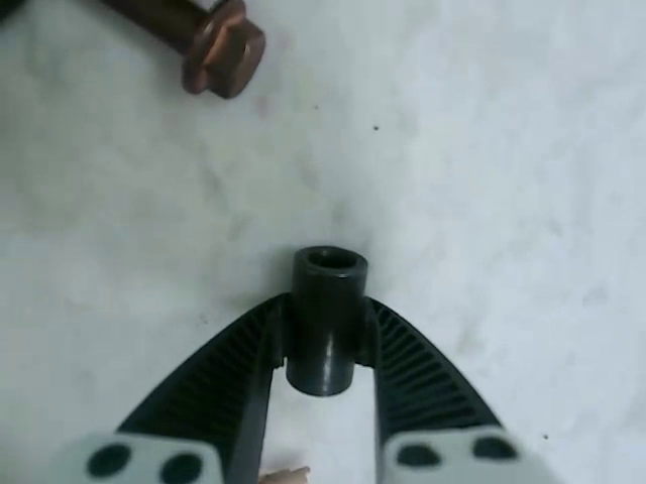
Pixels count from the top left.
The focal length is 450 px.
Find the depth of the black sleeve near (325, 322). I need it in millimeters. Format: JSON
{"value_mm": 110}
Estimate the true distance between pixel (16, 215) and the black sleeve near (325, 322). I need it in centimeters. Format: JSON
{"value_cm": 8.1}
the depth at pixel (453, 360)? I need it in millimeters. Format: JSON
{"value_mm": 132}
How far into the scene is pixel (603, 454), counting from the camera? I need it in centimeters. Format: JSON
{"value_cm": 14.5}
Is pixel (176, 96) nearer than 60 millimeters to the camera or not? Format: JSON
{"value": false}
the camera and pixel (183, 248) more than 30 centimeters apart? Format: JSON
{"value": false}
